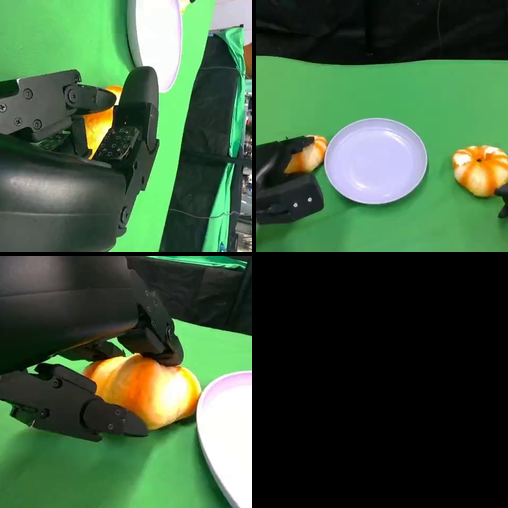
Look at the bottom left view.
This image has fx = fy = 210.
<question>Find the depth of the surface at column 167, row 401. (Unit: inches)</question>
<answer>approx. 5.3in</answer>
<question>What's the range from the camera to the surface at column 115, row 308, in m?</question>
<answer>approx. 0.079m</answer>
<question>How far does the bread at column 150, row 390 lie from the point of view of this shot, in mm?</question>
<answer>approx. 127mm</answer>
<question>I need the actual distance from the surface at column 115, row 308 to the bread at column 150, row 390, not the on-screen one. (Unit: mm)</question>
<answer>approx. 61mm</answer>
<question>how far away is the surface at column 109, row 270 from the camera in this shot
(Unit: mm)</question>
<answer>approx. 77mm</answer>
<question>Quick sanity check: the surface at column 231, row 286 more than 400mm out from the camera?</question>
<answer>yes</answer>
